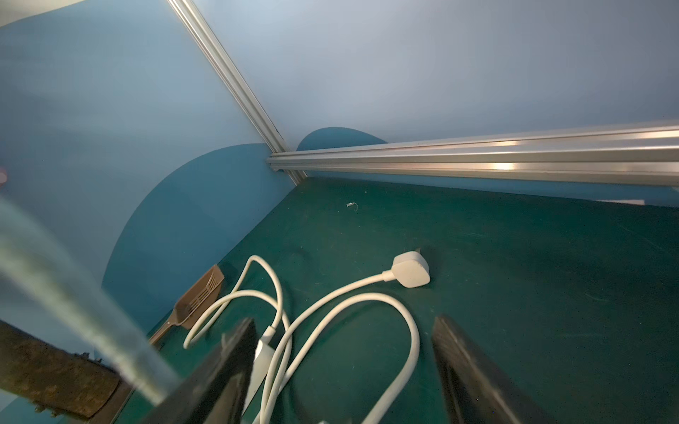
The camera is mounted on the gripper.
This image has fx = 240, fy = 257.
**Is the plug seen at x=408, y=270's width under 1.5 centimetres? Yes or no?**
No.

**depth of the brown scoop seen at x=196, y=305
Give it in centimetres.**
I'd estimate 46.8 centimetres.

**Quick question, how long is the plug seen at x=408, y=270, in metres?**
Around 0.054 metres, longest side.

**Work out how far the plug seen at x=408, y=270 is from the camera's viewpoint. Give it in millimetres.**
255 millimetres, roughly.

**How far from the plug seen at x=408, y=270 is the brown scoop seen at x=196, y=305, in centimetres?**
Straight line: 43.3 centimetres.

